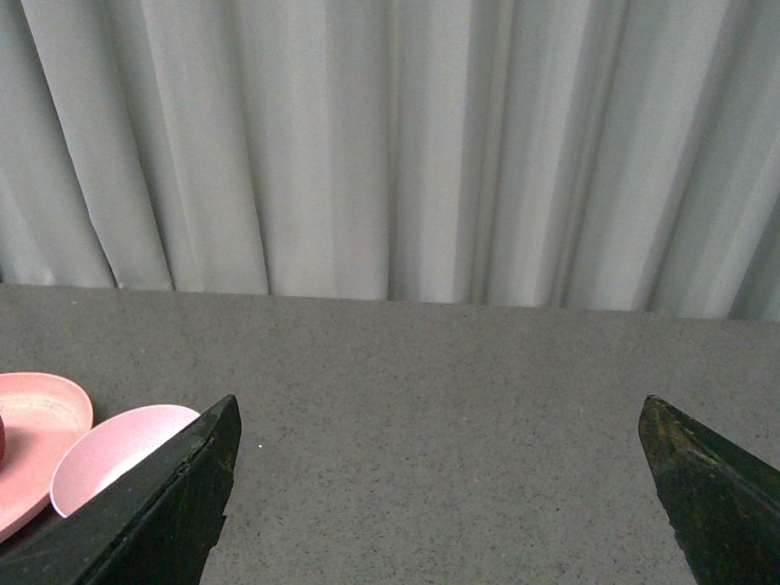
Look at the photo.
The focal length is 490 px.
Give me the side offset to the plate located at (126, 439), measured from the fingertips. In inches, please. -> left: 9.7
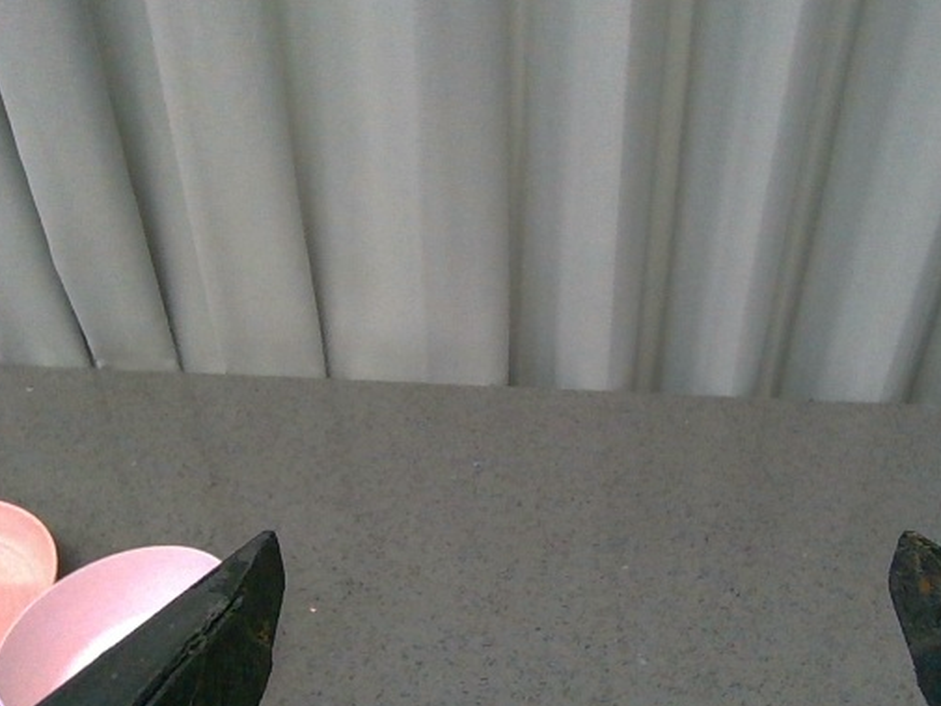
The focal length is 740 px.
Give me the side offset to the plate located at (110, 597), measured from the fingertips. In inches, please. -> left: 9.6
